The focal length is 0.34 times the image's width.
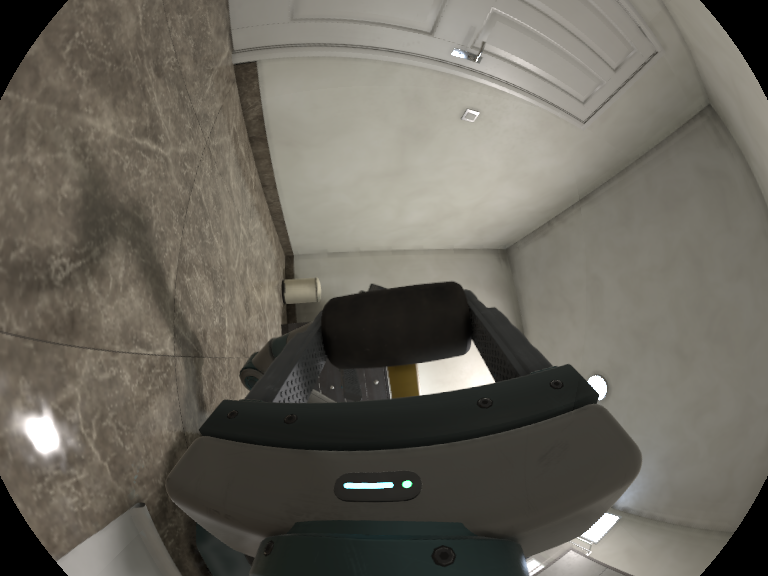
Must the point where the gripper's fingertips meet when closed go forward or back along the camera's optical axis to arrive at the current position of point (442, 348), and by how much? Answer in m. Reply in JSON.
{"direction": "back", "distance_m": 0.045}

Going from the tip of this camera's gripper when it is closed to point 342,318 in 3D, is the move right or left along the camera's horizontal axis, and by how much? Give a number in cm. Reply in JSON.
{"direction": "left", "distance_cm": 3.8}

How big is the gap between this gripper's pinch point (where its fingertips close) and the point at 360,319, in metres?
0.048

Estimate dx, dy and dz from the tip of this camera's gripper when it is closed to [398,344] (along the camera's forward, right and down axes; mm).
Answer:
(-45, -1, 16)

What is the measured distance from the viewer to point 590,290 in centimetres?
210.7

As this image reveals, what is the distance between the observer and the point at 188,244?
0.572 meters

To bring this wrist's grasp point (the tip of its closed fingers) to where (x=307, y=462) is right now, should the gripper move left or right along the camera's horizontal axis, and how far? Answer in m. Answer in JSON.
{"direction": "left", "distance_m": 0.029}

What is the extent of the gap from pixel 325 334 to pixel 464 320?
0.300 ft

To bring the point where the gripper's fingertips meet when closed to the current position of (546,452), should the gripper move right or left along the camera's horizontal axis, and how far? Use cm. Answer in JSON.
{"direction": "right", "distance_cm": 2.6}

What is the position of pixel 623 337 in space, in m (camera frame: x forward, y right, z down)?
(1.692, 2.312, 0.478)

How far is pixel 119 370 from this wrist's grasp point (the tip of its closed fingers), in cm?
47.8

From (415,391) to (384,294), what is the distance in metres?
0.077

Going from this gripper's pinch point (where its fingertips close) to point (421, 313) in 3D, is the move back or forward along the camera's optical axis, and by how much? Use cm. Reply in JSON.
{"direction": "back", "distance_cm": 4.6}

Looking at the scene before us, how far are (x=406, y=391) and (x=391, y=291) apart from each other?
75mm

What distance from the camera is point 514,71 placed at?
32.72 inches

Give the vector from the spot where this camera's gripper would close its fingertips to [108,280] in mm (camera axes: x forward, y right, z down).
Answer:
(45, -470, -33)

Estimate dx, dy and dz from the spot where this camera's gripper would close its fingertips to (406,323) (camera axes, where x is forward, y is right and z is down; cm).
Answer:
(-4.6, 0.4, 0.2)

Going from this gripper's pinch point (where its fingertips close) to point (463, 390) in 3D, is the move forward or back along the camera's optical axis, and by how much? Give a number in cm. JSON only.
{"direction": "back", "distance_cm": 13.5}

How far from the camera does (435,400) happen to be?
0.070m

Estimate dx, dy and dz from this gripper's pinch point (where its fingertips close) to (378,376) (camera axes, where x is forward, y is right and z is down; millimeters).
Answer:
(1988, -59, 764)
